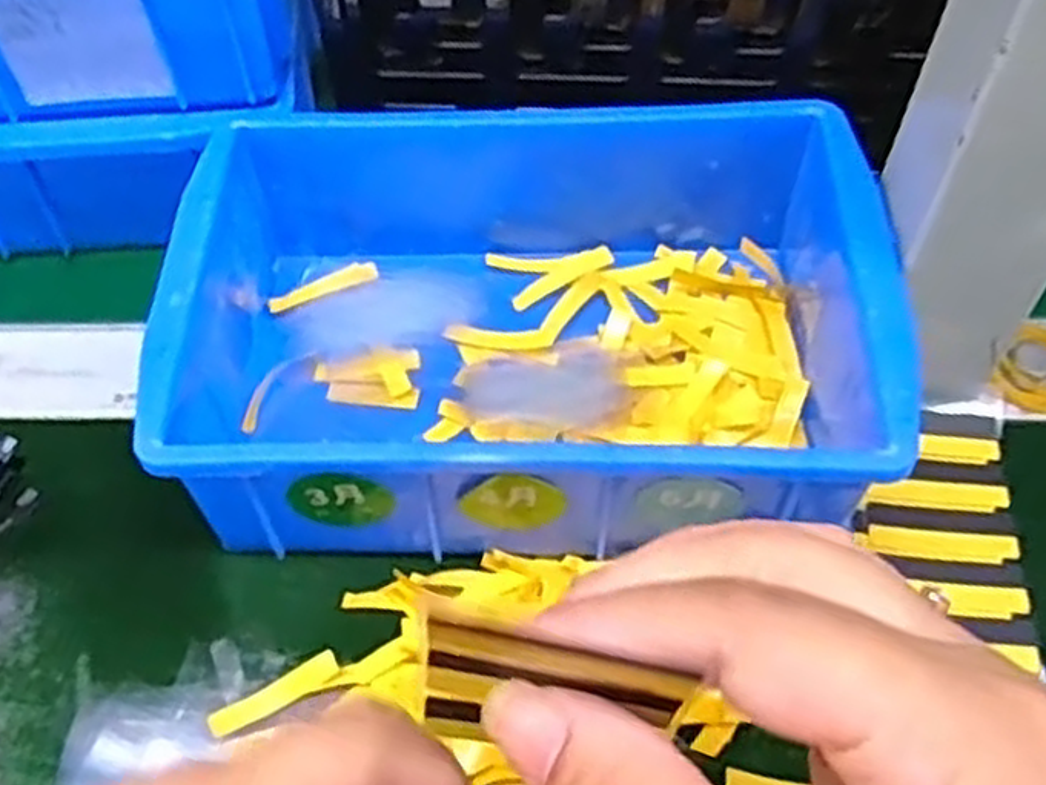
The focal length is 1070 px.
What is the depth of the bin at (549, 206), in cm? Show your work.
Edges: (137, 364), (916, 339)
True size ~ 23.7 cm
Size in the image = sqrt((916 - 137)**2 + (364 - 339)**2) = 779 px
Distance = focal length * true size / size in the image = 1070 * 23.7 / 779 = 32.6 cm
